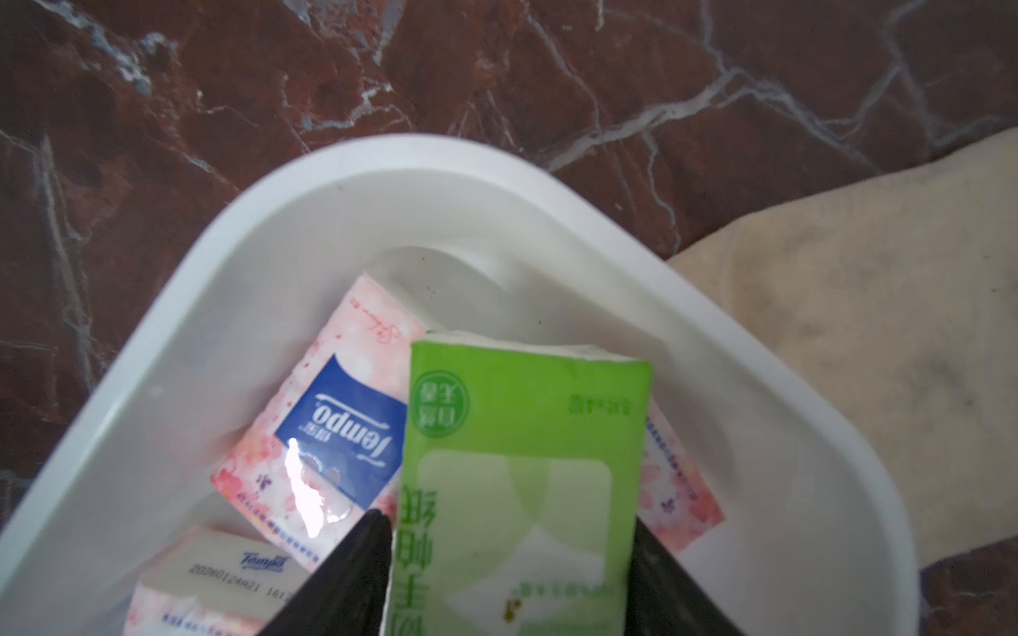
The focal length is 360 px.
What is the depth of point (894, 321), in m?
0.131
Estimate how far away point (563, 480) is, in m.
0.072
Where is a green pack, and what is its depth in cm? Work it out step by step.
Position in the image: (525, 420)
Endpoints: (402, 482), (635, 505)
Span in pixels = √((635 - 402)² + (505 - 482)²) = 234 px
Physical span ≈ 4.8 cm
Distance = focal length × physical span / span in pixels = 360 × 4.8 / 234 = 7.4 cm
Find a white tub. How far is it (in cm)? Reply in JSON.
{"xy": [90, 528], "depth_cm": 7.7}
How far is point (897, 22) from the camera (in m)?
0.132
